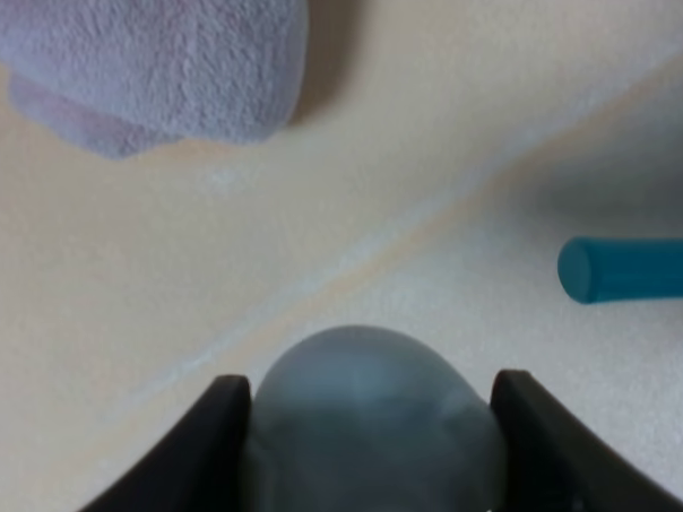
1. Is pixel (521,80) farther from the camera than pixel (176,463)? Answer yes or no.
Yes.
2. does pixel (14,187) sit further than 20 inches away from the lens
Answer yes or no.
No.
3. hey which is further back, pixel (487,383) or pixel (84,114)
Pixel (487,383).
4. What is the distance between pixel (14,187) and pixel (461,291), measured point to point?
About 7.1 inches.
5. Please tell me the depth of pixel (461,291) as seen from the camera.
About 10.7 inches.
